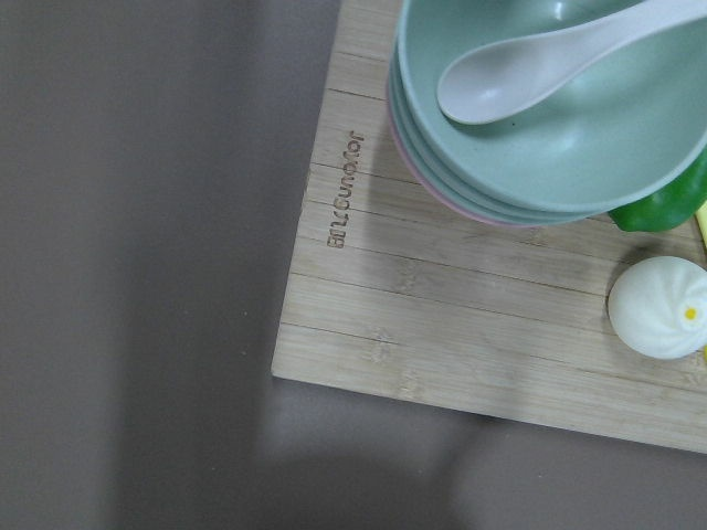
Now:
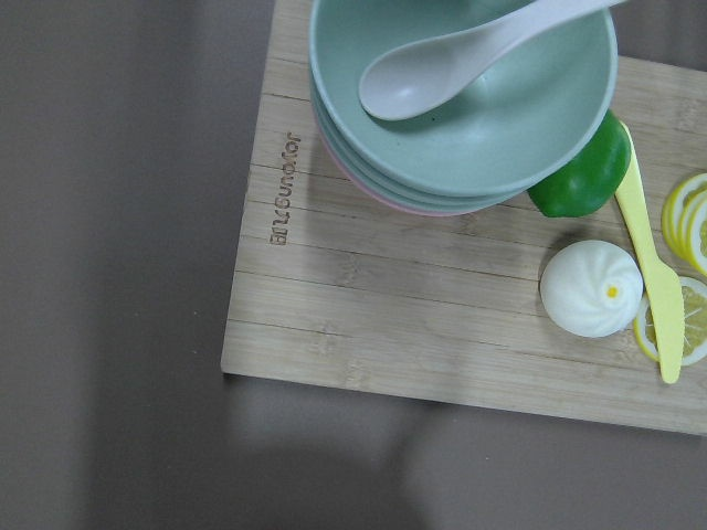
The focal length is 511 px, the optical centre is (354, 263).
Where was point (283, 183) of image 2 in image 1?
[343, 184]
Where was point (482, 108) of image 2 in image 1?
[566, 115]
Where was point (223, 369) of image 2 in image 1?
[274, 373]
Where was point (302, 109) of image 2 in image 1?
[366, 107]
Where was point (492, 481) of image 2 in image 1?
[544, 501]
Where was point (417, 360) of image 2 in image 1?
[473, 373]
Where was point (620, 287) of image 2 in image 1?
[699, 309]
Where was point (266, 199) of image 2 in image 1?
[325, 199]
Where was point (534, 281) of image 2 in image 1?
[601, 296]
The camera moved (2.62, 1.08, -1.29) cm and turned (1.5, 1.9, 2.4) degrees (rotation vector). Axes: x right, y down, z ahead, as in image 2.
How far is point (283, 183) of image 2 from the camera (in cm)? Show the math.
Match in image 1: (343, 184)
Lens distortion: small
With the camera's turn undone = (343, 184) rotated by (-1.5, -1.9, -2.4) degrees = (323, 198)
Parallax in x = 323 - 283 = 40 px
Pixels from centre = 323 - 354 = -31 px
Depth = (focal length × move right - pixels from centre × move ahead) / parallax = (511 × 2.62 - (-31) × (-1.29)) / 40 = (1338.82 - 39.99) / 40 = 1298.83 / 40 = 32.5 cm
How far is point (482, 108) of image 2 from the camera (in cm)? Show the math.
Match in image 1: (566, 115)
Lens distortion: small
With the camera's turn undone = (566, 115) rotated by (-1.5, -1.9, -2.4) degrees = (539, 123)
Parallax in x = 539 - 482 = 57 px
Pixels from centre = 539 - 354 = 185 px
Depth = (focal length × move right - pixels from centre × move ahead) / parallax = (511 × 2.62 - 185 × (-1.29)) / 57 = (1338.82 - (-238.65)) / 57 = 1577.47 / 57 = 27.7 cm
